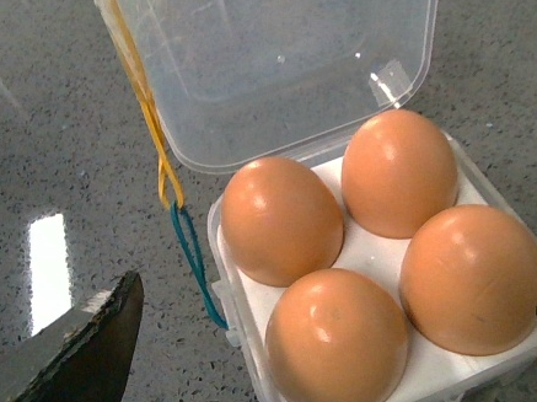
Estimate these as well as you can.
Say whether the arm needs to shift left or right to align with the box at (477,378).
Answer:
right
Operator question: how far should I jog the arm left/right and up/down to center on the plain brown egg in mm? A rough figure will do.
Answer:
4 millimetres right; 33 millimetres down
How much up-down offset separates the box from the TCP's approach line in the tool frame in mm? A rough figure will do.
Answer:
51 millimetres down
How far in the gripper's pointing direction does the plain brown egg lie beyond the fingertips in mm? A rough figure will do.
Answer:
around 16 millimetres
What's the approach distance from the fingertips to the box in mm? A rough figure will do.
Answer:
around 18 millimetres
